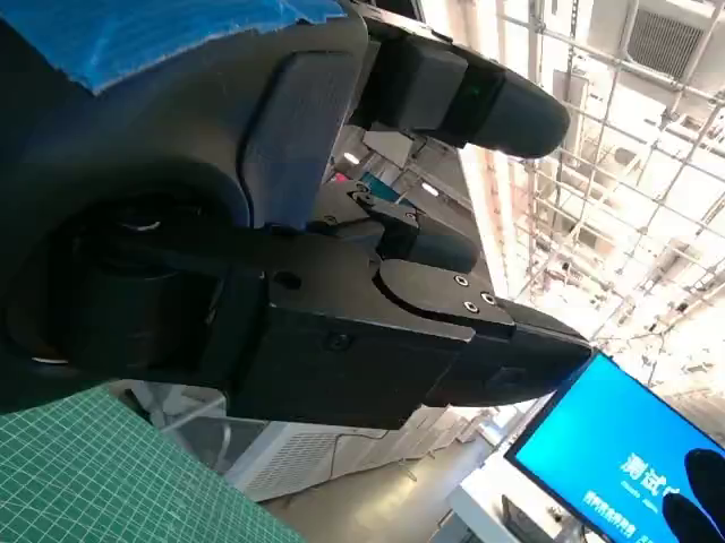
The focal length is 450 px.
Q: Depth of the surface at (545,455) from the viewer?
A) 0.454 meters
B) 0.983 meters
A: B)
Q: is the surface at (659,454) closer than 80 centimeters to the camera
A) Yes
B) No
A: B)
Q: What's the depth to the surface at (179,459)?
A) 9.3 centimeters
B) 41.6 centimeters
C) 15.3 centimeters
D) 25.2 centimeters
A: B)
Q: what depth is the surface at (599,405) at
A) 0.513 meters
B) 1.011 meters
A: B)
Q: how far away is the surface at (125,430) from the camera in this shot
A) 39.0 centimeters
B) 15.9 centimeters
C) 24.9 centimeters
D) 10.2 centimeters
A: A)
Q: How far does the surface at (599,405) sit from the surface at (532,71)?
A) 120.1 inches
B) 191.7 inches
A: A)
